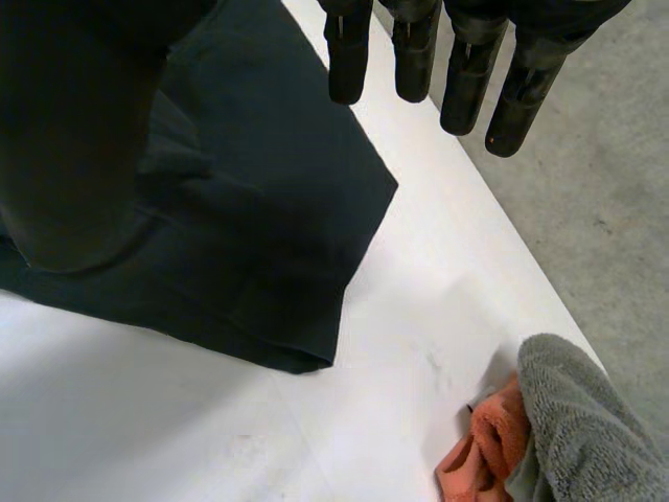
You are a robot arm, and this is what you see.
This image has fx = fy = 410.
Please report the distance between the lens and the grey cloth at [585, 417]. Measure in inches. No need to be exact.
10 inches
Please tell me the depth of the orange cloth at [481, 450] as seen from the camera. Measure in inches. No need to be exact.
13 inches
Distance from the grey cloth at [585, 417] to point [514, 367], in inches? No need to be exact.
8 inches
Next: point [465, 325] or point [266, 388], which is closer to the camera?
Point [266, 388]
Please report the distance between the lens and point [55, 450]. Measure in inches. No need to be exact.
7 inches
